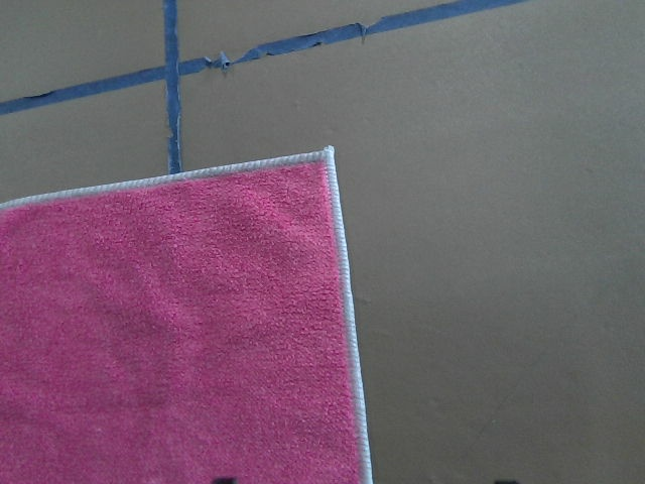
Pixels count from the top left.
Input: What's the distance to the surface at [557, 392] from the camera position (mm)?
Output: about 228 millimeters
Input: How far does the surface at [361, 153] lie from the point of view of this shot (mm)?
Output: about 275 millimeters
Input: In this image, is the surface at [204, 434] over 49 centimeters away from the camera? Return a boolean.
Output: false
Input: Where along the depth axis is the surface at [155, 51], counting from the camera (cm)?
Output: about 31.8 centimeters
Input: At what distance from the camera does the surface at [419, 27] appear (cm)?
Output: about 28.6 centimeters
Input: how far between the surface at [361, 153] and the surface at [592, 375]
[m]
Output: about 0.167 meters
